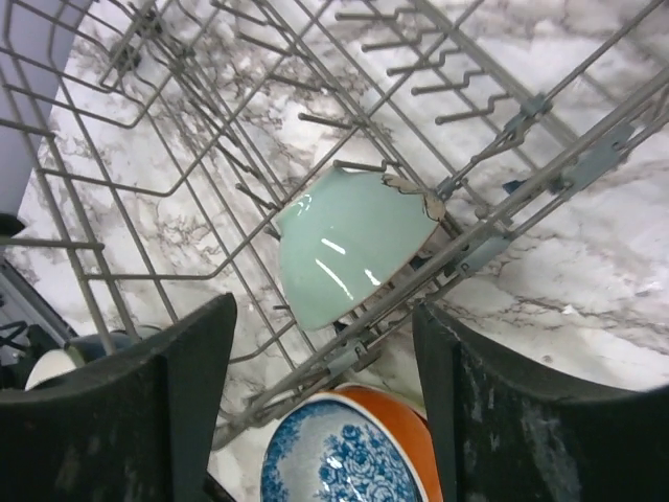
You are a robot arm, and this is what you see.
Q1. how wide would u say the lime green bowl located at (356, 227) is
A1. Approximately 3.6 inches.

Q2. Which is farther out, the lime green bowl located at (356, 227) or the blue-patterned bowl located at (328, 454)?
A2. The blue-patterned bowl.

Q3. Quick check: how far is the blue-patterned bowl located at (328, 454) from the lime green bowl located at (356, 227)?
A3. Approximately 7.3 inches.

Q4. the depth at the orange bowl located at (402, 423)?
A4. Approximately 9.8 inches.

